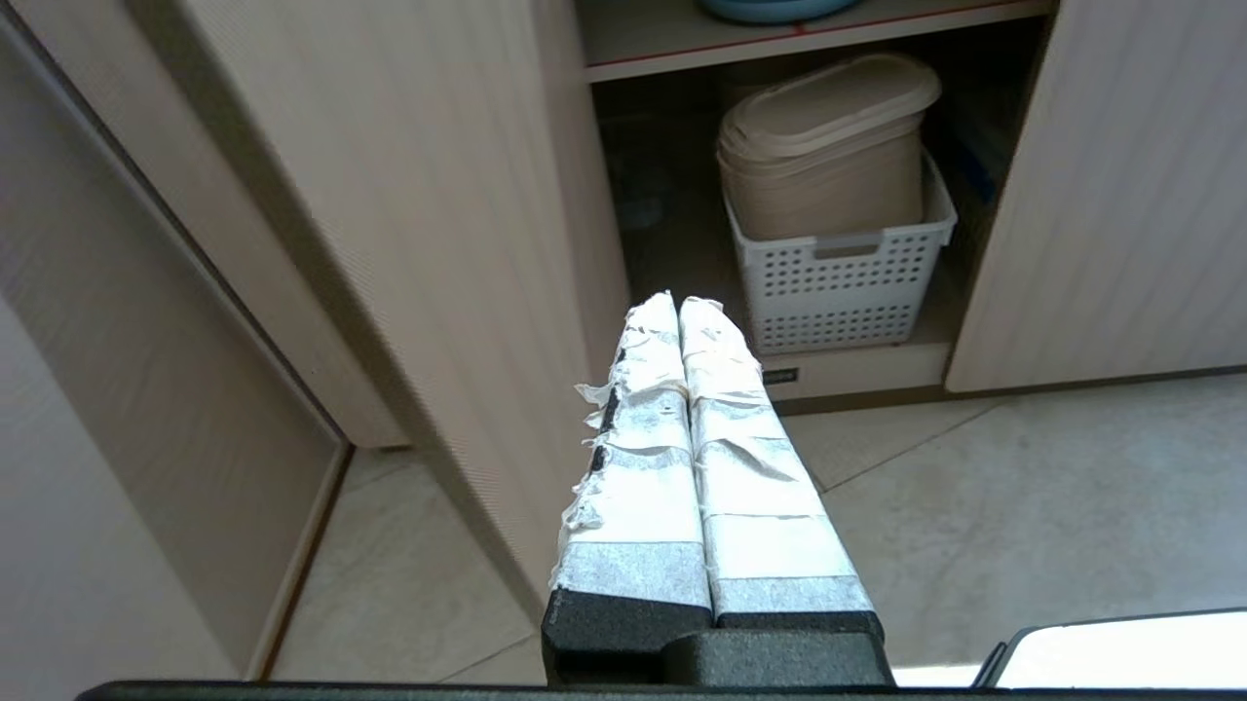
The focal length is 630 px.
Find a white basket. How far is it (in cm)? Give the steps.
Pixel: (833, 285)
Edge pixels: (744, 287), (949, 240)
Size in pixels = sqrt((949 - 744)^2 + (287 - 240)^2) = 210 px
Actual size ≈ 24.8 cm
Distance from the camera = focal length * actual size / size in pixels = 630 * 24.8 / 210 = 74.4 cm
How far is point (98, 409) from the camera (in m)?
0.578
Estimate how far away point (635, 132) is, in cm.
128.3
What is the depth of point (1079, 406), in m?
0.843
